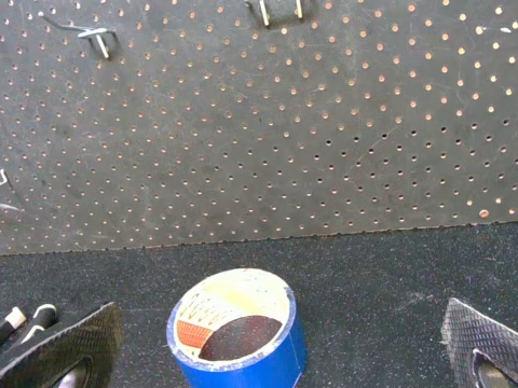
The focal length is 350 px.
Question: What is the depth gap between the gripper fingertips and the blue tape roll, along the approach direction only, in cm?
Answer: around 6.6 cm

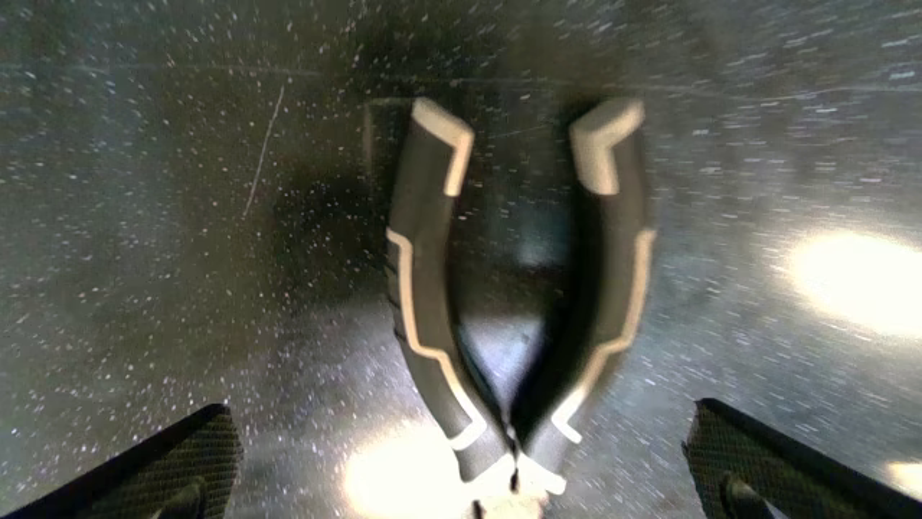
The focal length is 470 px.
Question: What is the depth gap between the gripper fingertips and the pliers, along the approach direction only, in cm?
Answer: around 1.4 cm

